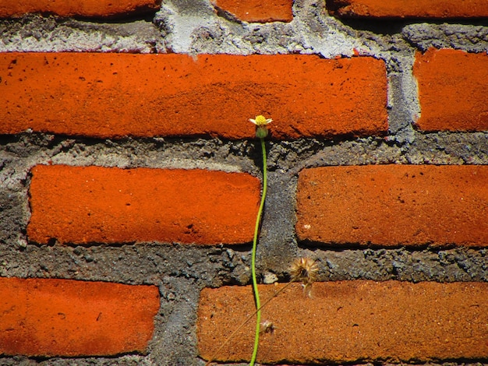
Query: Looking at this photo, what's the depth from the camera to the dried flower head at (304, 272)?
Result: I'd estimate 40.9 cm.
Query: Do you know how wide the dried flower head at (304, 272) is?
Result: 1.6 cm or so.
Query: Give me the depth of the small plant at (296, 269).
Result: It's 41.0 cm away.
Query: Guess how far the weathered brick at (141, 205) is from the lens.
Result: Depth: 40.8 cm.
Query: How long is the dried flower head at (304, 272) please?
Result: close to 2.3 cm
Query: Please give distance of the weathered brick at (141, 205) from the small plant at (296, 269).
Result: 9.8 cm
